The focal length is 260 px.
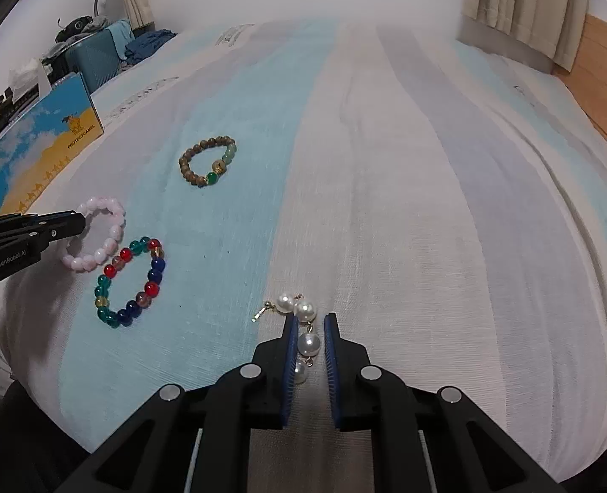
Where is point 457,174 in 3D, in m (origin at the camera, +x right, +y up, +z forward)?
(0.138, 0.067, 0.199)

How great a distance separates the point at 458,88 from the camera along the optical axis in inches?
15.49

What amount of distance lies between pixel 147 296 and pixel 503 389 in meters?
0.221

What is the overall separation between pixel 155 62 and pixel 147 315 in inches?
38.71

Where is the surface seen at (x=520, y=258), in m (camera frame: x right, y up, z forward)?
(0.164, -0.007, 0.146)

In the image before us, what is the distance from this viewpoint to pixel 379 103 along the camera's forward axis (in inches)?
11.40

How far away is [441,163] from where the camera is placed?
207mm

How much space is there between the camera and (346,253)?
155 millimetres

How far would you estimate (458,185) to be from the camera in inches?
7.48

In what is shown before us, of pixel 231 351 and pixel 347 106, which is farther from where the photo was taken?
pixel 347 106

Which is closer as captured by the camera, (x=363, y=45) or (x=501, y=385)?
(x=501, y=385)

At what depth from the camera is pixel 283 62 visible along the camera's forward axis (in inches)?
17.43

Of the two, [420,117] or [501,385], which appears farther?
[420,117]

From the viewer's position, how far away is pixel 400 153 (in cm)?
21.2

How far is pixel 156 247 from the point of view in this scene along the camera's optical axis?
0.535 ft

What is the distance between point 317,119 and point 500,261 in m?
0.219

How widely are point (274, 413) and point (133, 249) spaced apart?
0.163m

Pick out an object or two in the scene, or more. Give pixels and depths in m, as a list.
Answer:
- pearl drop earring (309, 345): 0.121 m
